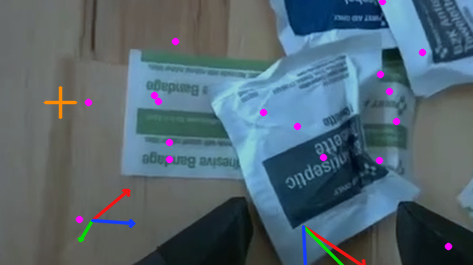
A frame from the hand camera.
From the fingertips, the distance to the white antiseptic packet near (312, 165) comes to 0.7 inches.
